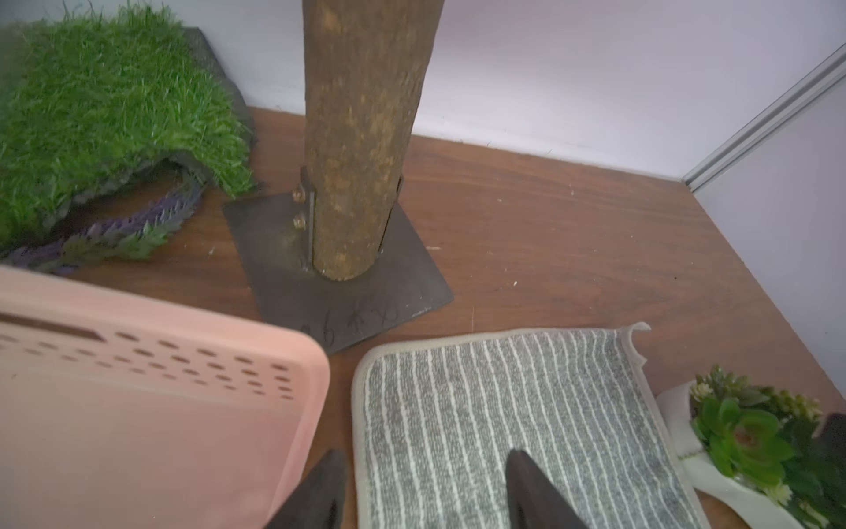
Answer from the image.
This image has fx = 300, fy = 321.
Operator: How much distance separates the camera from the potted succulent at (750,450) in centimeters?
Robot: 21.2 cm
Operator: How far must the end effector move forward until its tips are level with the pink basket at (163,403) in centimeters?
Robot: 5.8 cm
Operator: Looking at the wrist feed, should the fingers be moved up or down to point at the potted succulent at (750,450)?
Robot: Down
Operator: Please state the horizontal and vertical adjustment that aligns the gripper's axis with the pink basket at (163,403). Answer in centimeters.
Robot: Left by 14.9 cm / down by 4.9 cm
